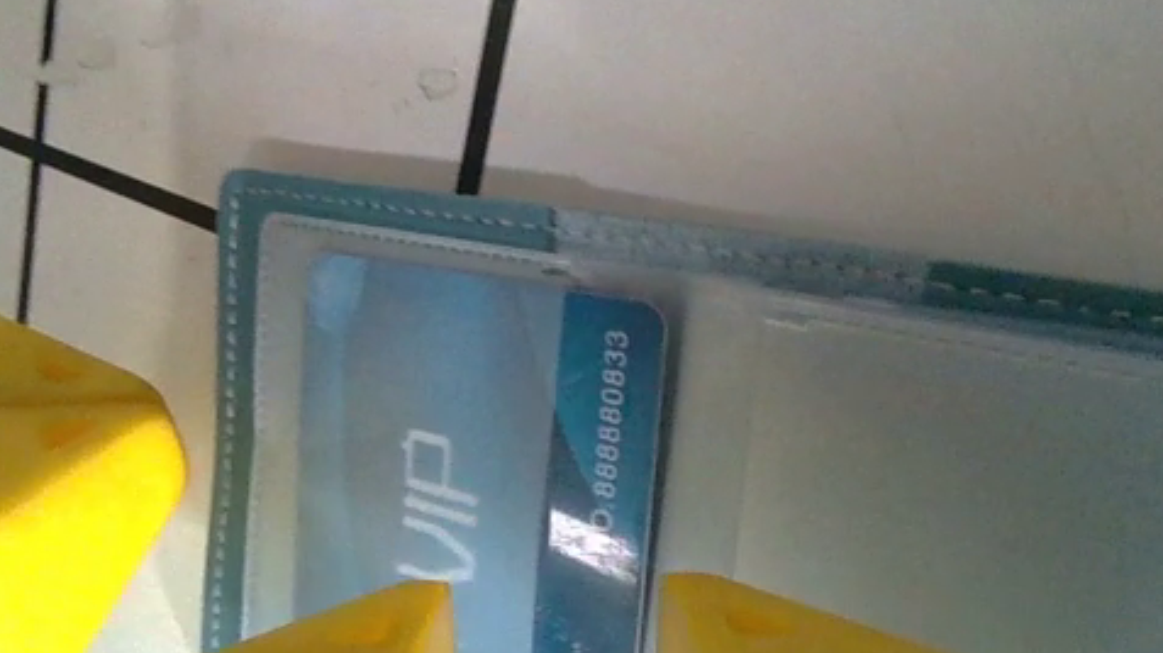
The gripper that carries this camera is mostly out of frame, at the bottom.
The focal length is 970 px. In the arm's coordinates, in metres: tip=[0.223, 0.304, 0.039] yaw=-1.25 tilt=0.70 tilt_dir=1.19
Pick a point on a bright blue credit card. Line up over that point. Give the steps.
Bright blue credit card: pixel (605, 483)
Spot straight below the gripper: (651, 563)
Gap right in the picture ~ -0.007 m
Gap up in the picture ~ 0.009 m
Picture right, in the arm's axes = (cos(yaw), sin(yaw)) = (cos(-1.25), sin(-1.25)) = (0.315, -0.949)
Picture up, in the arm's axes = (-sin(yaw), cos(yaw)) = (0.949, 0.315)
Move = gap right * picture right + gap up * picture up = -0.007 * (0.315, -0.949) + 0.009 * (0.949, 0.315) = (0.006, 0.009) m
Goal = tip + move = (0.223, 0.304) + (0.006, 0.009) = (0.229, 0.313) m
Distance to move = sqrt(0.006**2 + 0.009**2) = 0.011 m
Lined up before moving (within 0.02 m)? 0.011 < 0.02, so yes
